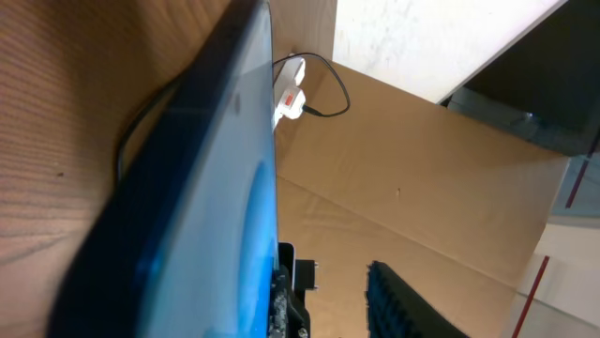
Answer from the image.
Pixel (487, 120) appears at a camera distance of 91.8 cm.
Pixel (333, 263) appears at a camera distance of 90.8 cm.
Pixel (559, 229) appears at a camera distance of 172.1 cm.
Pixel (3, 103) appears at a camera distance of 14.8 cm.
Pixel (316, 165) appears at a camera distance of 94.5 cm.
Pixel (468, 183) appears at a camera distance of 89.0 cm.
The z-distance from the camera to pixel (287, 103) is 51.1 cm.
